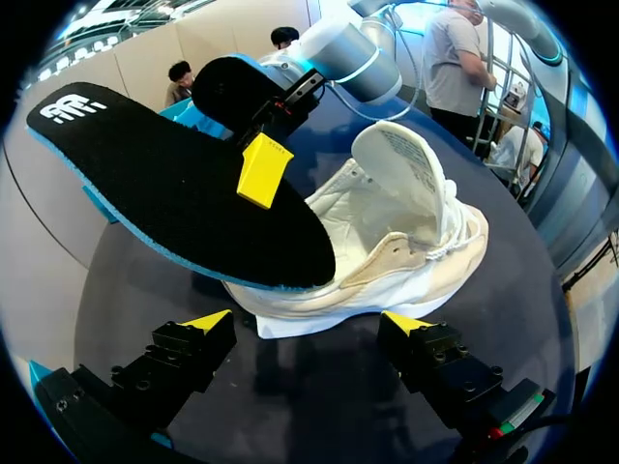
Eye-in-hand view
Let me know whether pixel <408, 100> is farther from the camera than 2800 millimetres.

No.

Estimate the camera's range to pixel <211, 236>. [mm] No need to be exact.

It's roughly 75 millimetres from the lens.

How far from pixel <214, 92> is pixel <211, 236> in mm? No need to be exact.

Close to 145 millimetres.

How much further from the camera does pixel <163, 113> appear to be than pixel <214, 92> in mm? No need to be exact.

Estimated 328 millimetres.

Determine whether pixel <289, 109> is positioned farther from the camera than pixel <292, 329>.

No.

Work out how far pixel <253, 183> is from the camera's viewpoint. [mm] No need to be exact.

104 millimetres from the camera.

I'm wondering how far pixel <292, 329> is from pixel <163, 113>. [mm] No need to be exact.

733 millimetres or so.

